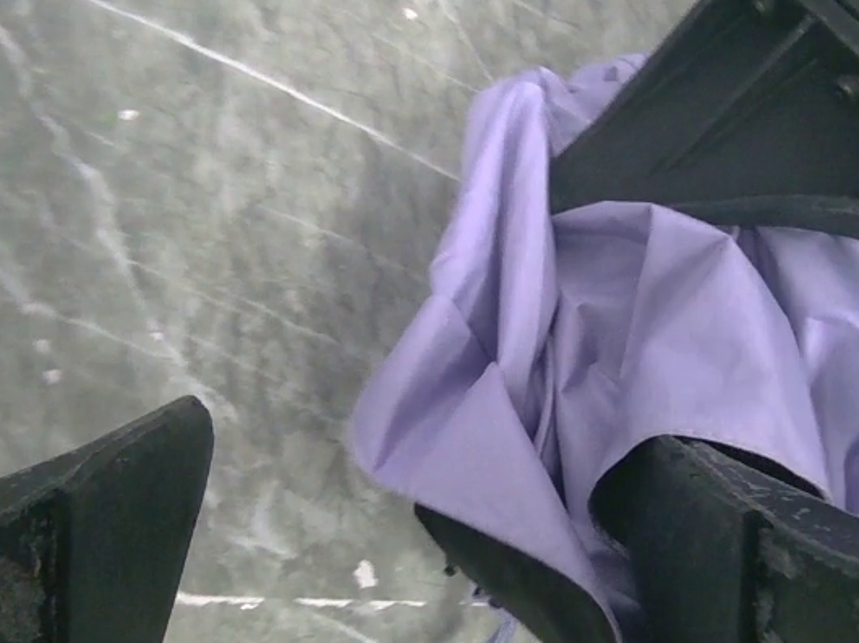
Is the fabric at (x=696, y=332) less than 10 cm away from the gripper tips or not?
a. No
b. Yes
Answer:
b
